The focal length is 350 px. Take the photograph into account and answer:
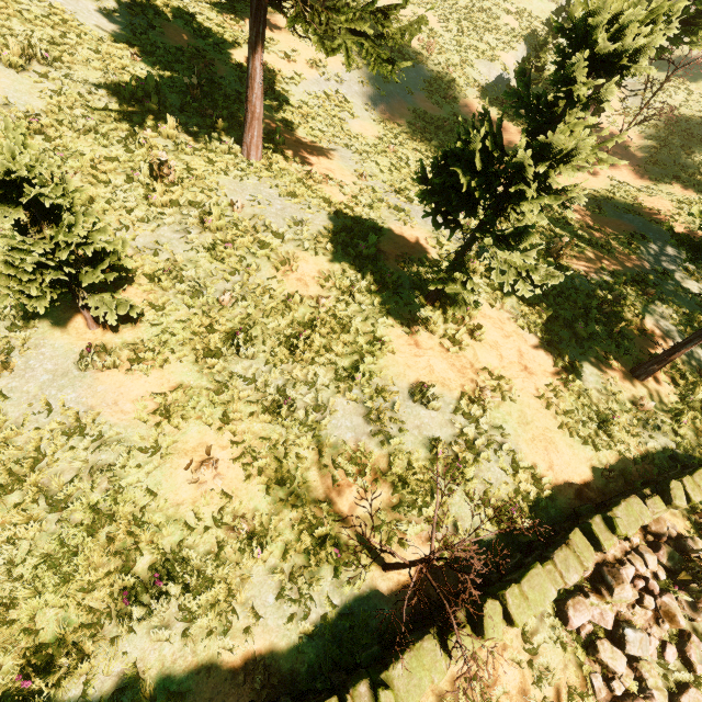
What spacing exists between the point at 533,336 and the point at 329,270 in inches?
231

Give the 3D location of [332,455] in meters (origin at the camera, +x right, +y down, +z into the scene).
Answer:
(-0.34, 1.97, 6.61)

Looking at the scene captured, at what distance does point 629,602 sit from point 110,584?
8.16 m

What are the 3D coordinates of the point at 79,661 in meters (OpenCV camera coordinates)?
(-3.35, 3.84, 4.33)

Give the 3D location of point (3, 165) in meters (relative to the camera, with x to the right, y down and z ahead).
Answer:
(-3.89, -2.08, 3.93)

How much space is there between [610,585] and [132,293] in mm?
10493

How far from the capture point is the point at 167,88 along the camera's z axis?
11.8m

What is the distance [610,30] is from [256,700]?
9.71 m

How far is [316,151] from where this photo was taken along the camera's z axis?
517 inches

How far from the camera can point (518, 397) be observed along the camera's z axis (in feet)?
27.2

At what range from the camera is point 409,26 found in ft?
28.6

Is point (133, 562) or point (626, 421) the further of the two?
point (626, 421)

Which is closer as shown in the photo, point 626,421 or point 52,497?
point 52,497

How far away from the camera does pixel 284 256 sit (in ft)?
29.5

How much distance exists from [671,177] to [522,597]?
25.9m

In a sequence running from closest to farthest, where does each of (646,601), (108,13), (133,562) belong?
(133,562)
(646,601)
(108,13)

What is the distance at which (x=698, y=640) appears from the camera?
236 inches

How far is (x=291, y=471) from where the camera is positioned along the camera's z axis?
6309mm

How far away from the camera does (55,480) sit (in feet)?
17.5

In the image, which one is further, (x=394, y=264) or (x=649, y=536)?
(x=394, y=264)

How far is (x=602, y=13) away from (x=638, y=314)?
10.0 metres

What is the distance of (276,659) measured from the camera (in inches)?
192

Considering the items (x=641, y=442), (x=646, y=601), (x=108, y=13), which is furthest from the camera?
(x=108, y=13)
